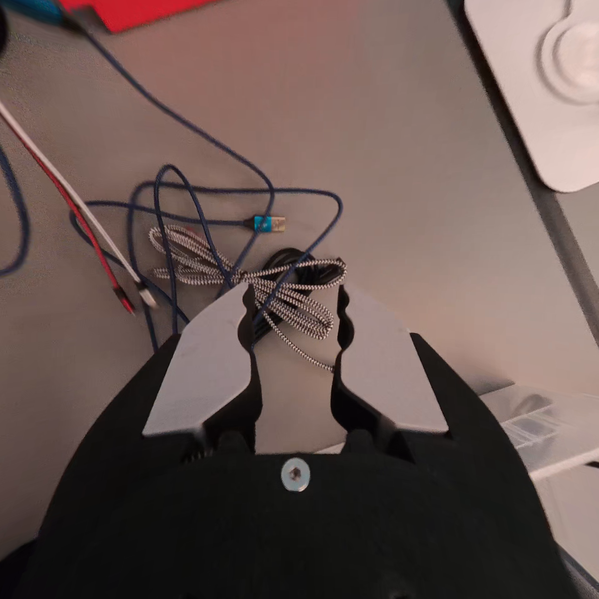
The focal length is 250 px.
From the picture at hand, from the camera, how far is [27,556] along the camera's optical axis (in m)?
0.193

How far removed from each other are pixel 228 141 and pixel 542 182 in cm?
29.8

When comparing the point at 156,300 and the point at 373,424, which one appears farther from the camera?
the point at 156,300

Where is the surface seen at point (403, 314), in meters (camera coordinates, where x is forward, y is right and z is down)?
(0.228, 0.095, 0.014)

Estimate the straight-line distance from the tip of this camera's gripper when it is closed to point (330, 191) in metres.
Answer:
0.129

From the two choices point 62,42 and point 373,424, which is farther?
point 62,42

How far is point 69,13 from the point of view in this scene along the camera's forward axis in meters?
0.225

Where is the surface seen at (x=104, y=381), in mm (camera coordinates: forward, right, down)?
(212, -164, 69)

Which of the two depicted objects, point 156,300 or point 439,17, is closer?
point 156,300

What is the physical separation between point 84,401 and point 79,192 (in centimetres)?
17.9

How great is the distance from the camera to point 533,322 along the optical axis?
233 mm

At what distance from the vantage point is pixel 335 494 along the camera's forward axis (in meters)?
0.047

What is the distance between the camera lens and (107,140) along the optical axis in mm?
222

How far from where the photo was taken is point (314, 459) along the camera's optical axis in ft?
0.173

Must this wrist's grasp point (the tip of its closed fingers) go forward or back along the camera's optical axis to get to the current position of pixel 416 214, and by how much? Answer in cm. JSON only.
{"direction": "forward", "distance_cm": 8.8}

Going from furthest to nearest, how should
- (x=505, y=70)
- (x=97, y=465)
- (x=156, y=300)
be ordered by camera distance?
(x=505, y=70) > (x=156, y=300) > (x=97, y=465)

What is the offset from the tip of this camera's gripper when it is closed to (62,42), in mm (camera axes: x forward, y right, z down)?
(78, -209, -222)

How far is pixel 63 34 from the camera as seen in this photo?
0.735 feet

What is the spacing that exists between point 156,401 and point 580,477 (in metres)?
0.354

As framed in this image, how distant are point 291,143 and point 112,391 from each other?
26.7 centimetres

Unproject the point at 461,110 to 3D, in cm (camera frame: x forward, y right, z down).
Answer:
(24.0, 15.5, -18.0)

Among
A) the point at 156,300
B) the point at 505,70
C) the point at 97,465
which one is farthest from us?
the point at 505,70

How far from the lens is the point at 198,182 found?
8.83 inches

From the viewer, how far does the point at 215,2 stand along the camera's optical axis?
0.232 meters

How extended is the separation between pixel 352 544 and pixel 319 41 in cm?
34.4

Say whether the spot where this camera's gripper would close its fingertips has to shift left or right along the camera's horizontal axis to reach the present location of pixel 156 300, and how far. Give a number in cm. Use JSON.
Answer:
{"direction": "left", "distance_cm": 12.2}

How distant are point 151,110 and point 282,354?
24.7 centimetres
